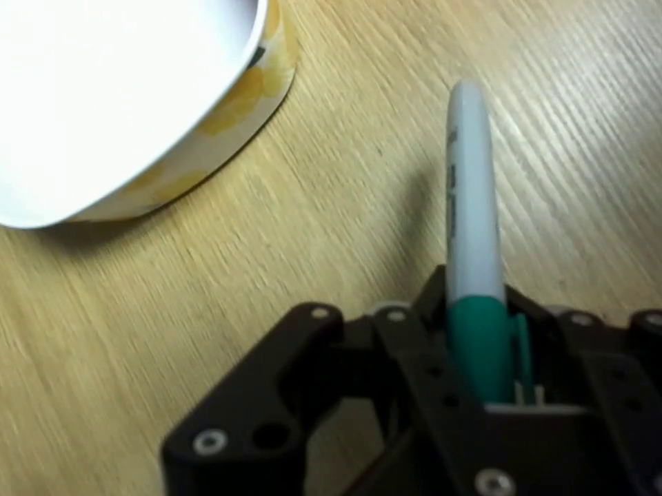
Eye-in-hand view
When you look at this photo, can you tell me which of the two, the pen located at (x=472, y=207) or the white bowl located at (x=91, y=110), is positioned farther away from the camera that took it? white bowl
